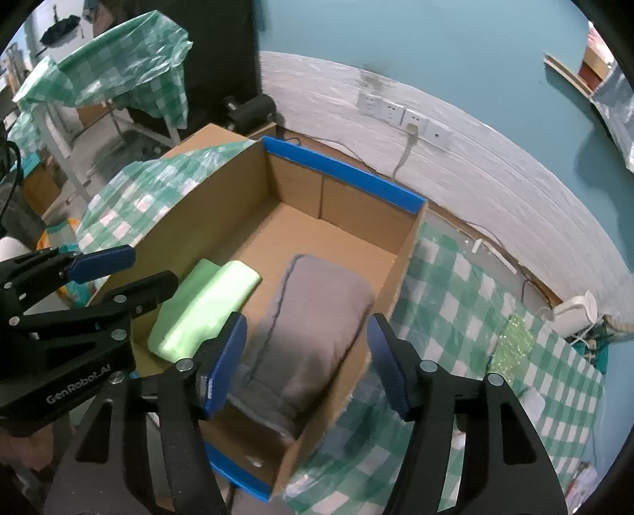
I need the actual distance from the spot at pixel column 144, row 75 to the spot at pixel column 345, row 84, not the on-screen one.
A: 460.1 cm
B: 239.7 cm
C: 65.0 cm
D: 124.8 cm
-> C
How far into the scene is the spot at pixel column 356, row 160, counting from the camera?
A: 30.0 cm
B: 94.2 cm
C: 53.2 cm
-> B
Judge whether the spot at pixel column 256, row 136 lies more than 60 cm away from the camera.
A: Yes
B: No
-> A
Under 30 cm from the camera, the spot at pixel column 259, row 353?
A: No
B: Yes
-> B
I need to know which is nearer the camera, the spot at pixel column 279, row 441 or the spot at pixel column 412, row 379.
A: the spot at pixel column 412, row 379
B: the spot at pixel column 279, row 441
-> A
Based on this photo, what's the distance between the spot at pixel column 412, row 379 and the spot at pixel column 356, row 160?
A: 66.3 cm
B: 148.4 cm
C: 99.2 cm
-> C
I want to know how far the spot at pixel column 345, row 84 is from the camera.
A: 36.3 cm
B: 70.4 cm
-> B
